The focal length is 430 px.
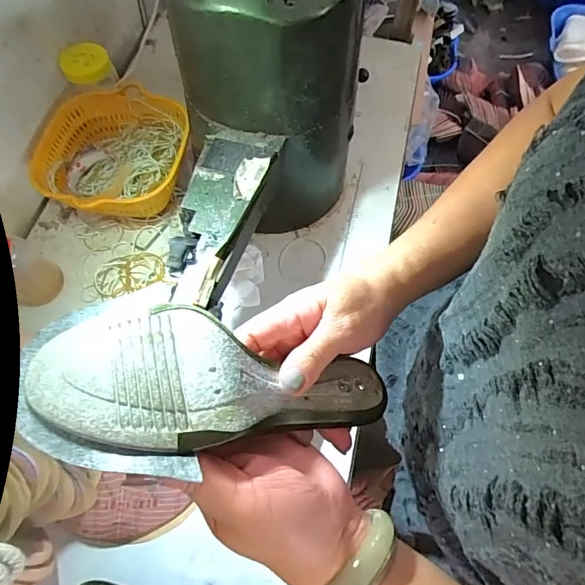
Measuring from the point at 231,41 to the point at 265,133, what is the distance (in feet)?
0.340

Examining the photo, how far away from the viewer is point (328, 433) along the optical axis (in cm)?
28.1

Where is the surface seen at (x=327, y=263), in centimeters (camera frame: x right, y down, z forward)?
(5.1, -4.3, 62.7)

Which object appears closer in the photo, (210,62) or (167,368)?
(167,368)

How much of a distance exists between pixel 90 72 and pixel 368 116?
452 millimetres

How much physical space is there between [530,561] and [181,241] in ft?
1.172

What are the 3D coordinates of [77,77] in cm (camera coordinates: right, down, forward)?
(-32.2, -32.2, 63.9)

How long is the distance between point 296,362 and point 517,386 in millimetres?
123

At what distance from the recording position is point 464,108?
1717 millimetres

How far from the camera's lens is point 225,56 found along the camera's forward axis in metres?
0.405

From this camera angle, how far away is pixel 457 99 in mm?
1707

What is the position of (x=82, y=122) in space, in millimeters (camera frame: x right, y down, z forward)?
(-329, -267, 668)

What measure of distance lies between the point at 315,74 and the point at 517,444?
14.48 inches

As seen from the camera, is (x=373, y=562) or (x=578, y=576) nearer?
(x=578, y=576)

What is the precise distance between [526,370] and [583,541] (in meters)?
0.071

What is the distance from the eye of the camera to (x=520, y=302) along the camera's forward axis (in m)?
0.200

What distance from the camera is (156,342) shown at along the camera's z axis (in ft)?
0.751

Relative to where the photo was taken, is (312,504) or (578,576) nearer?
(578,576)

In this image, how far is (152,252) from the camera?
62.8 centimetres

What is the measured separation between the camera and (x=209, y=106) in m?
0.461

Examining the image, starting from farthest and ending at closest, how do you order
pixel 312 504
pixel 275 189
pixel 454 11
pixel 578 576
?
pixel 454 11
pixel 275 189
pixel 312 504
pixel 578 576

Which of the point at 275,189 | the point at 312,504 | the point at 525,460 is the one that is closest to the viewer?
the point at 525,460

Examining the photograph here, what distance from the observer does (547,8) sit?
2.034 meters
